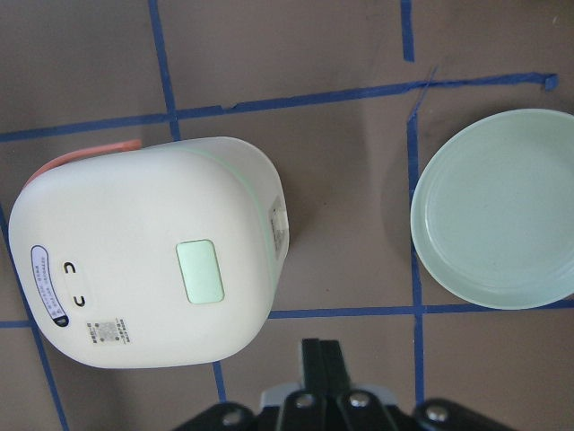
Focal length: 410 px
Query: Need the closer of point [415, 217] and point [236, 262] to the camera.
[A] point [236, 262]
[B] point [415, 217]
Result: A
Query: Is point [283, 224] less than 600 millimetres out from the lens?
[A] No
[B] Yes
Result: B
Query: need distance point [236, 262] to point [415, 217]
[A] 397 millimetres
[B] 211 millimetres
Result: B
Query: Estimate the distance from the camera to point [239, 239].
[A] 832 millimetres
[B] 478 millimetres
[C] 275 millimetres
Result: C
Query: Can you measure point [271, 282] to point [118, 13]?
[A] 542 millimetres
[B] 317 millimetres
Result: B
Query: If you measured straight from point [137, 101] to point [283, 224] with a ruler, what would you get?
[A] 208 millimetres
[B] 1725 millimetres
[C] 421 millimetres
[D] 853 millimetres
Result: A
Query: Say which is nearer to the lens: point [137, 101] or point [271, 282].
[A] point [137, 101]
[B] point [271, 282]
Result: B
Query: Depth reading at point [118, 13]?
[A] 734 millimetres
[B] 415 millimetres
Result: B
